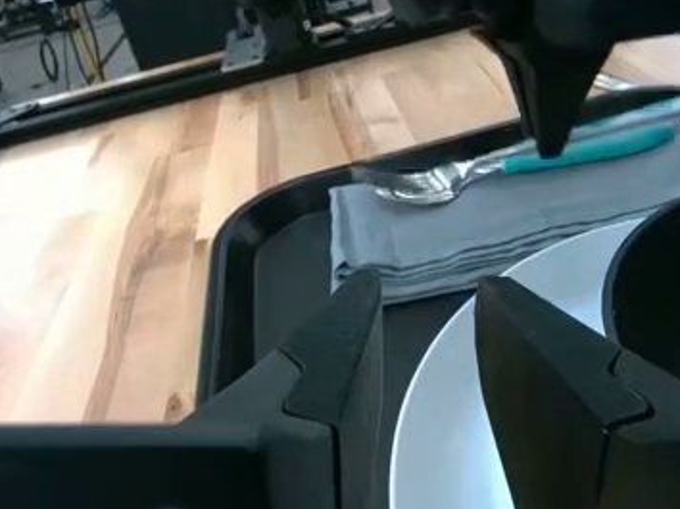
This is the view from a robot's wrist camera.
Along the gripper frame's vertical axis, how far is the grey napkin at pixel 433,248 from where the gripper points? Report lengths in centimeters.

down by 9.8 centimeters

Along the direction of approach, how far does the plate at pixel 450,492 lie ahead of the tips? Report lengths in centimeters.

roughly 6.9 centimeters

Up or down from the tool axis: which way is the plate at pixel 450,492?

down

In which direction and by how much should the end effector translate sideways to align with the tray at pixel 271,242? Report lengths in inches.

left by 3.0 inches

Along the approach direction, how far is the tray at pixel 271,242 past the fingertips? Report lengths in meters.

roughly 0.270 meters

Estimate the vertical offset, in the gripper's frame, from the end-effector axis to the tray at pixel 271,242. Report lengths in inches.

down by 4.6 inches

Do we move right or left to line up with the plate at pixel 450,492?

right

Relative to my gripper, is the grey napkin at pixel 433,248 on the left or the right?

right

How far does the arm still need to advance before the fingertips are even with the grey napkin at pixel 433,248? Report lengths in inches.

roughly 8.8 inches

